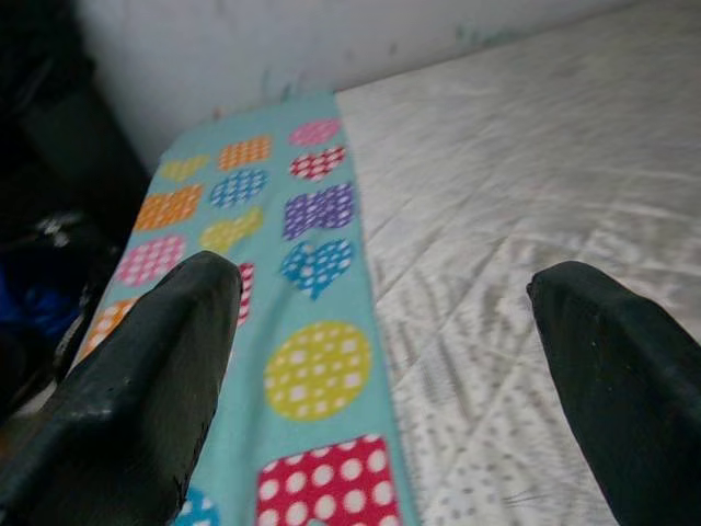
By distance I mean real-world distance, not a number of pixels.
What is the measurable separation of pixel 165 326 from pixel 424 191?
0.741 metres

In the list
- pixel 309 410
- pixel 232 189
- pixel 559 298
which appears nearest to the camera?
pixel 559 298

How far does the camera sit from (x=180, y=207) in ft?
3.079

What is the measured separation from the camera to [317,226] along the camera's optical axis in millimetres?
770

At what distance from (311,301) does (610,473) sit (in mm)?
564

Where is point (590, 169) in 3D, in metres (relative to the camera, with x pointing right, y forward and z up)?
(0.382, 0.712, 0.141)

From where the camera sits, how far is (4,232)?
103.0 centimetres

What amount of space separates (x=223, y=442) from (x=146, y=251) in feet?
1.576

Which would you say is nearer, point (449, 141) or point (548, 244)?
point (548, 244)

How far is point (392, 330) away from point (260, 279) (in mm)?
241

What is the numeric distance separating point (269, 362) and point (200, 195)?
20.81 inches

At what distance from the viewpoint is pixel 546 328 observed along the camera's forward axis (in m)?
0.100

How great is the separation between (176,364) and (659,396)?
70mm

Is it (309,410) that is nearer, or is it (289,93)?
(309,410)

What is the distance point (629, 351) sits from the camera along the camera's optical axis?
69mm

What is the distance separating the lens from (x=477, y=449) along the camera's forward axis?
427 mm

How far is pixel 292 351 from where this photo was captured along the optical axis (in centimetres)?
56.9

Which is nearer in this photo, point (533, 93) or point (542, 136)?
point (542, 136)

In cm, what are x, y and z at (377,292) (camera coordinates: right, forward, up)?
(3.4, 62.1, -4.9)

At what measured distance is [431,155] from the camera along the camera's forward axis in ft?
2.858

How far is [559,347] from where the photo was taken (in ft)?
0.305

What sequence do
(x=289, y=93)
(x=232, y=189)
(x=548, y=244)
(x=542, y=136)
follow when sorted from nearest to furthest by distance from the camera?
1. (x=548, y=244)
2. (x=542, y=136)
3. (x=232, y=189)
4. (x=289, y=93)

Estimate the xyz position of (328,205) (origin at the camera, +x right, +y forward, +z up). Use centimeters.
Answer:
(-4.5, 81.4, 9.5)
